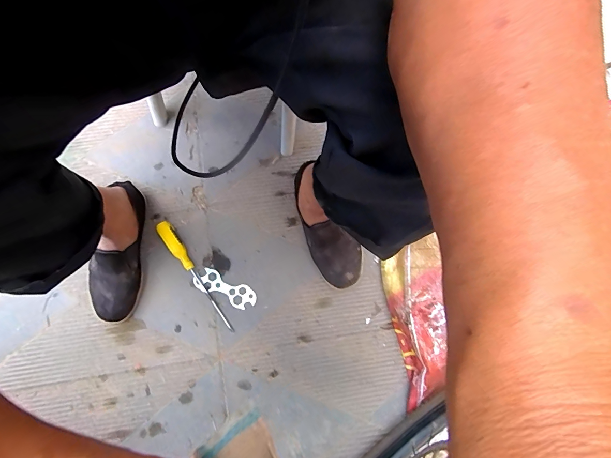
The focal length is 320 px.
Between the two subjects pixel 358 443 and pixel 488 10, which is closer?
pixel 488 10

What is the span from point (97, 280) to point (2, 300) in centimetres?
20.7

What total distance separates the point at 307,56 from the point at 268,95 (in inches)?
17.44

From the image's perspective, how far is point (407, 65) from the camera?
0.141 m

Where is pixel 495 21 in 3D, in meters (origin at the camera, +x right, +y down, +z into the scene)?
(0.069, -0.076, 0.116)

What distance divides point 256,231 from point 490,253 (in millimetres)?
573

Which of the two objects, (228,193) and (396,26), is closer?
(396,26)

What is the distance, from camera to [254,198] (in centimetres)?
65.6

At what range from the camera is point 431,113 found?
127mm

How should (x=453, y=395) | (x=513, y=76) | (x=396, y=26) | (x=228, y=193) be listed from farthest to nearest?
(x=228, y=193)
(x=396, y=26)
(x=513, y=76)
(x=453, y=395)

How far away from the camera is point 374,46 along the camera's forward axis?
0.212 meters

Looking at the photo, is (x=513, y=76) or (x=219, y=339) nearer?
(x=513, y=76)

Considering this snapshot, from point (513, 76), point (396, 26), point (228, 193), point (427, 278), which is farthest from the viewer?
point (228, 193)

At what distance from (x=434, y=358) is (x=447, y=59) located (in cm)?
54.4

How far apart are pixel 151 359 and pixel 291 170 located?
455 millimetres

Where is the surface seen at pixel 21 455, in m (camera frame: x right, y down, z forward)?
(-0.176, 0.141, 0.197)

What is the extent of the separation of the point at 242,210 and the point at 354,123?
43.8 cm

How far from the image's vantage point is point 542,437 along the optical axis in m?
0.066

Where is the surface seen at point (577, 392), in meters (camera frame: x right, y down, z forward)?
(0.058, 0.035, 0.068)

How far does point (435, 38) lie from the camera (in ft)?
0.422

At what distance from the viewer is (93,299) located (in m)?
0.588

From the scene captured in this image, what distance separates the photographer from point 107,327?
1.962ft

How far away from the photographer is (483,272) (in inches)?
3.40
